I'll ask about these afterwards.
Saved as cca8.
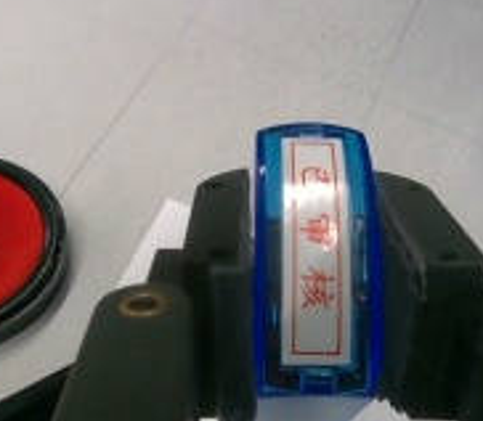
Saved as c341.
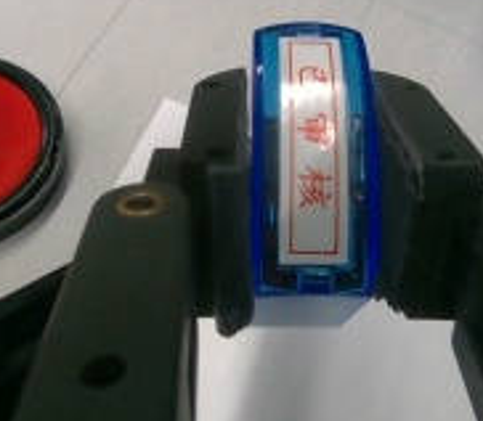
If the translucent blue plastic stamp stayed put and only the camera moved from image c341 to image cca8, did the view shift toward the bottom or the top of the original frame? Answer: the top
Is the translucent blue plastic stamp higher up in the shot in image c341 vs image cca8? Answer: yes
